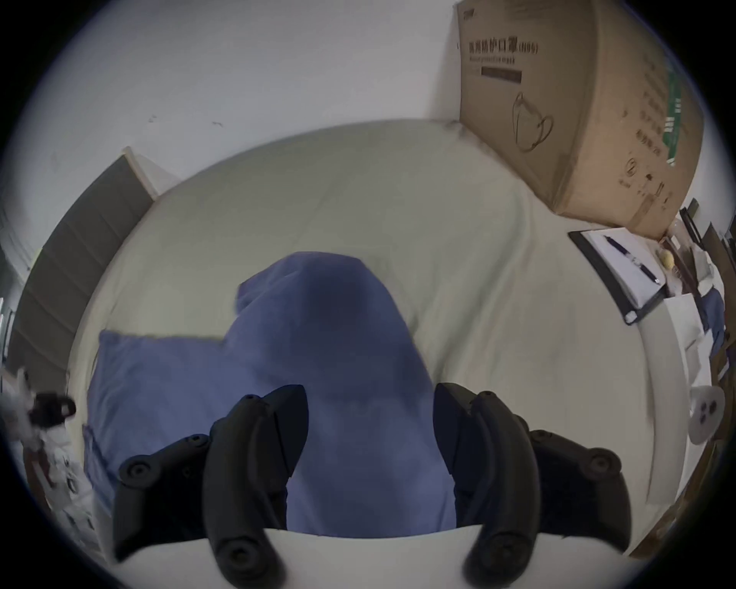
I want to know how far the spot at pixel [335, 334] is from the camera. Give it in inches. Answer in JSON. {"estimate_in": 7.6}
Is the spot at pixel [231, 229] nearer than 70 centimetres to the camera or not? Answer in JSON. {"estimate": true}
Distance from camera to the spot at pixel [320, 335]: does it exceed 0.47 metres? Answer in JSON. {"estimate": false}
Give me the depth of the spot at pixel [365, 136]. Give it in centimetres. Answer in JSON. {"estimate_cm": 48.2}
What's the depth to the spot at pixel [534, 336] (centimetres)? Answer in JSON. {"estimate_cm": 16.1}
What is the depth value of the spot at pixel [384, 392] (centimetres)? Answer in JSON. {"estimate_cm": 17.6}
